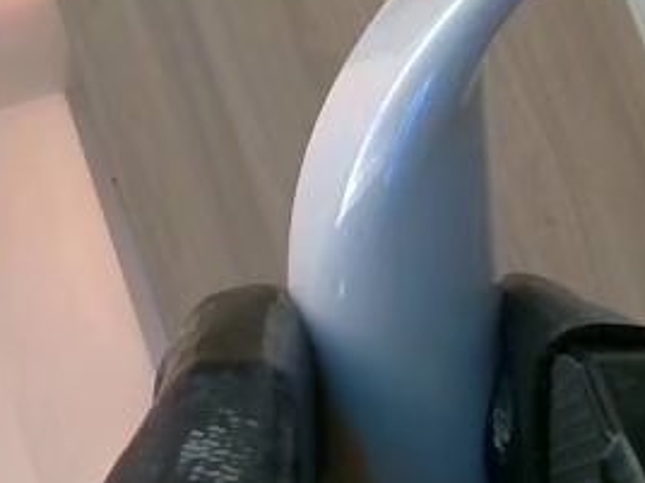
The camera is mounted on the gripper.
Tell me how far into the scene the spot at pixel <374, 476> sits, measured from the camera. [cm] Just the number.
8.8

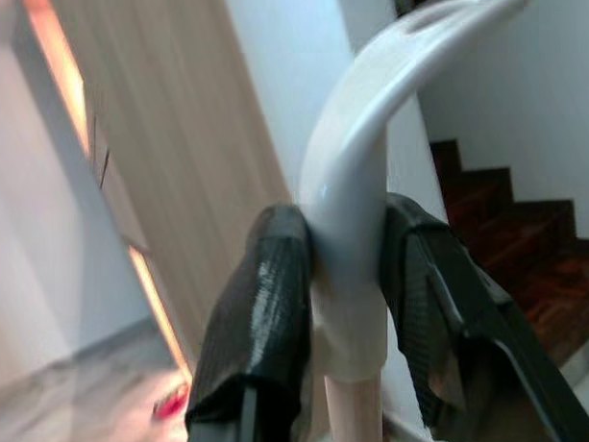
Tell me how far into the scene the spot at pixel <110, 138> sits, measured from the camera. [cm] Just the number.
99.4

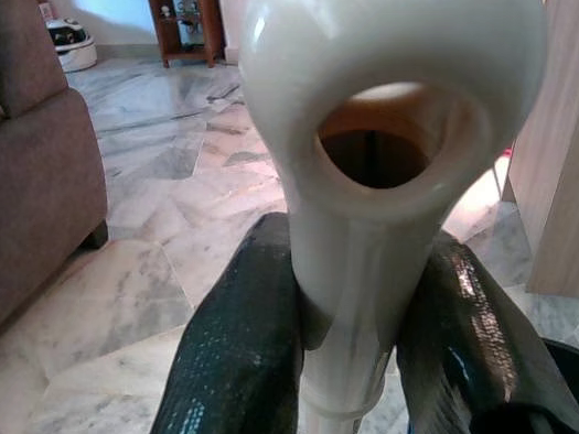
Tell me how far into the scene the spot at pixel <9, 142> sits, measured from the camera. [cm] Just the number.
93.3

